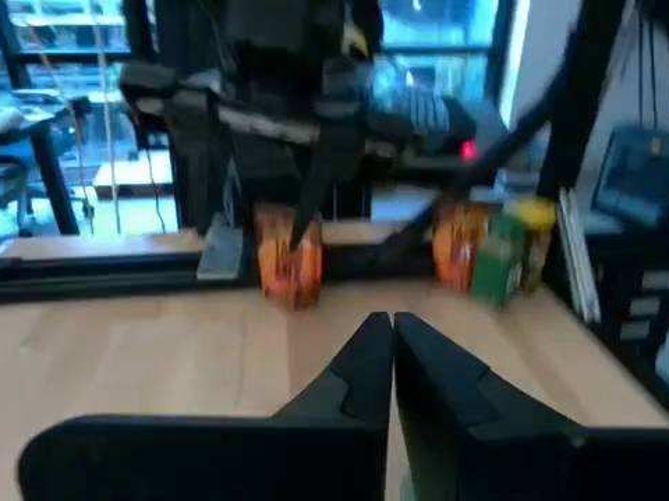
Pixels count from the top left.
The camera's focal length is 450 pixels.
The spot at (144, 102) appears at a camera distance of 0.9 ft.
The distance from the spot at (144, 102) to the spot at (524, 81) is 10.7 ft.
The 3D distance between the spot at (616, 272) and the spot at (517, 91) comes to 9.3 ft.
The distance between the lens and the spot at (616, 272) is 2.0 ft.
